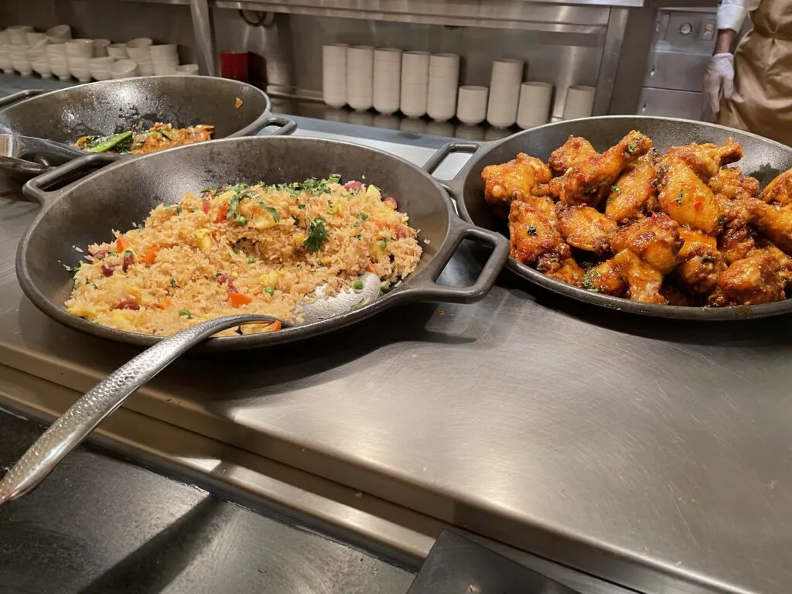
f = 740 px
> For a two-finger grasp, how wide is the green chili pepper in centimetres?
1.7 centimeters
